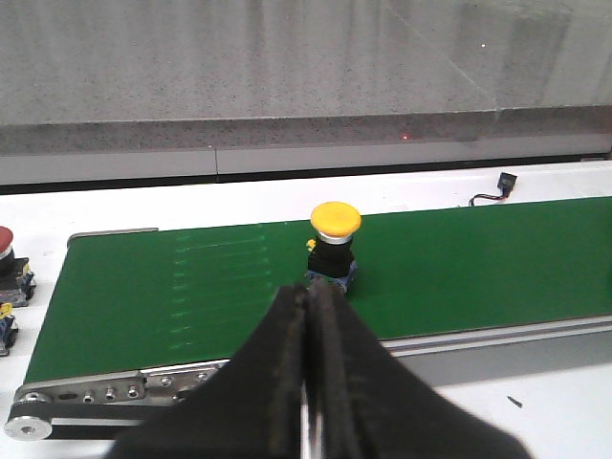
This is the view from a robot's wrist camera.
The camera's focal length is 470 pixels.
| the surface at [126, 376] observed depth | 31.8 centimeters. |
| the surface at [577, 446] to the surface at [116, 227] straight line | 49.3 centimeters. |
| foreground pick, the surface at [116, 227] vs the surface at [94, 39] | The surface at [116, 227]. |
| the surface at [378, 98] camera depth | 63.8 centimeters. |
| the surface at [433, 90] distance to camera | 66.7 centimeters. |
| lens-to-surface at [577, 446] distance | 36.2 centimeters. |
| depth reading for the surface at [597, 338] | 44.7 centimeters. |
